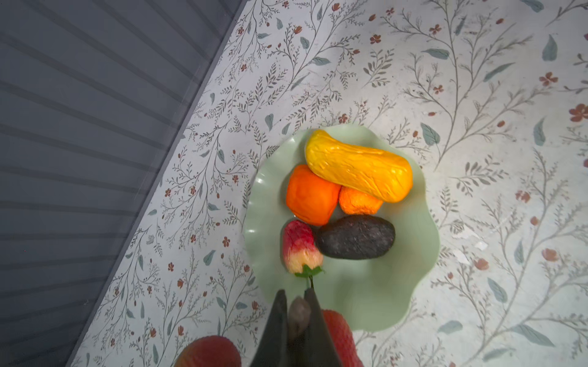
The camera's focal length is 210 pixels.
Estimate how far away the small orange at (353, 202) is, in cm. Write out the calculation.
Real size ≈ 4.7 cm
Edge pixels: (339, 197), (377, 211)
Size in pixels = √((377 - 339)² + (211 - 197)²) = 40 px
Depth = focal length · real size / size in pixels = 210 · 4.7 / 40 = 24.7 cm
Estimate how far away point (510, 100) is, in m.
0.241
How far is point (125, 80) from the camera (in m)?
0.389
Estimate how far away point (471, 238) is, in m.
0.233
